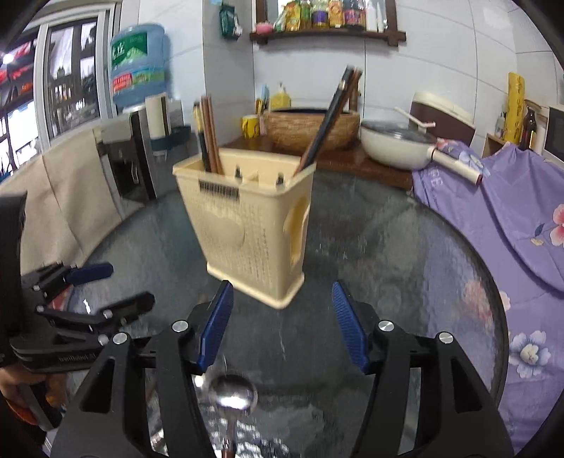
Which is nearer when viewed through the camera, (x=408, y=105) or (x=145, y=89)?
(x=145, y=89)

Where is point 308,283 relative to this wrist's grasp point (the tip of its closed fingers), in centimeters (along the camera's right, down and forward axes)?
(3.4, 3.8, 15.2)

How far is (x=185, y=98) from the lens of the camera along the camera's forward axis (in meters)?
0.778

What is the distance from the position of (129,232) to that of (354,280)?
1.475 feet

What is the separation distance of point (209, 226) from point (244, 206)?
0.071 meters

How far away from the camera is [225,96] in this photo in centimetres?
84.8

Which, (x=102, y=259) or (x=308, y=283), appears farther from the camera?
(x=102, y=259)

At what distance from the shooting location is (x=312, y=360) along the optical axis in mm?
193

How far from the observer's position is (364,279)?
281mm

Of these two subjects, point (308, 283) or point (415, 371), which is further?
point (308, 283)

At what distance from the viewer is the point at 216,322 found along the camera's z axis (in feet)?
0.267

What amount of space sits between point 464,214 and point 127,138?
3.913 ft

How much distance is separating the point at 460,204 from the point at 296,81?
0.939 m

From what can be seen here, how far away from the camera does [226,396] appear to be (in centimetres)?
14.3

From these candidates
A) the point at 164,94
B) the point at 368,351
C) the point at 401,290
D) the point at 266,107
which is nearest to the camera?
the point at 368,351

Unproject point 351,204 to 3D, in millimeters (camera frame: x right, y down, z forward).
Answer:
(152, -50, 452)

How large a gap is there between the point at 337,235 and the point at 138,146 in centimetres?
79.8

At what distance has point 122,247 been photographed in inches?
13.66

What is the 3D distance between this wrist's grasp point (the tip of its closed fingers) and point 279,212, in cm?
6.2

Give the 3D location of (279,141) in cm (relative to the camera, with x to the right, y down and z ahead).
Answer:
(-0.9, -31.7, 75.5)

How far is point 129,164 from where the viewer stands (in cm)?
79.5

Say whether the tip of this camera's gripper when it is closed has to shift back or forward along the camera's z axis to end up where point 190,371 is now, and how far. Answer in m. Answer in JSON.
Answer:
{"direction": "back", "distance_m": 0.073}

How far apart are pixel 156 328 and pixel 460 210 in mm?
749

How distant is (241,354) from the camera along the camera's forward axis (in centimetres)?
20.0

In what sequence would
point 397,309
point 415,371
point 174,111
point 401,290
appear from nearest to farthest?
point 415,371 < point 397,309 < point 401,290 < point 174,111

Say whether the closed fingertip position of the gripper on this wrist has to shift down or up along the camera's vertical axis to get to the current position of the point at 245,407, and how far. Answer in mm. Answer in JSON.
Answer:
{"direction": "down", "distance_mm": 123}

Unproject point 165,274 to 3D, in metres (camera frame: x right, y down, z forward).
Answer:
(-0.180, 0.072, 0.296)
